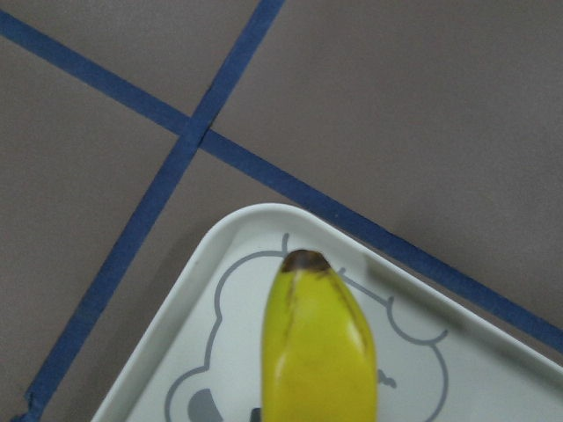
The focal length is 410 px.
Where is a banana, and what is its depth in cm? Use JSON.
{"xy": [319, 373], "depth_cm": 11.5}
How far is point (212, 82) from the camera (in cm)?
18.6
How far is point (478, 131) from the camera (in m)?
0.195
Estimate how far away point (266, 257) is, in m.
0.180
